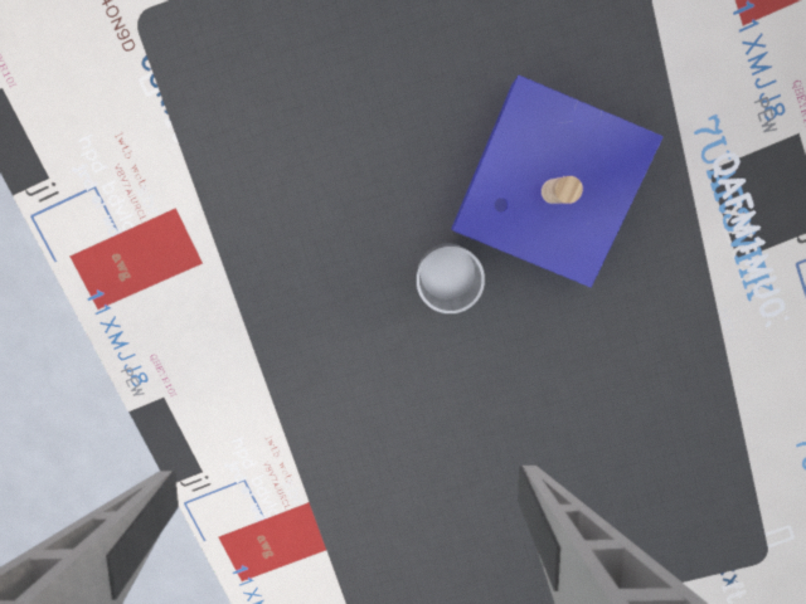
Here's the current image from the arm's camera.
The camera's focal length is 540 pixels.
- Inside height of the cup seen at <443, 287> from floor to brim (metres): 0.043 metres
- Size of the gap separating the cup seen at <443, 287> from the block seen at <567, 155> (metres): 0.009 metres
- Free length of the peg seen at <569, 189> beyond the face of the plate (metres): 0.042 metres
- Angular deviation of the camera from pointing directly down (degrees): 10 degrees
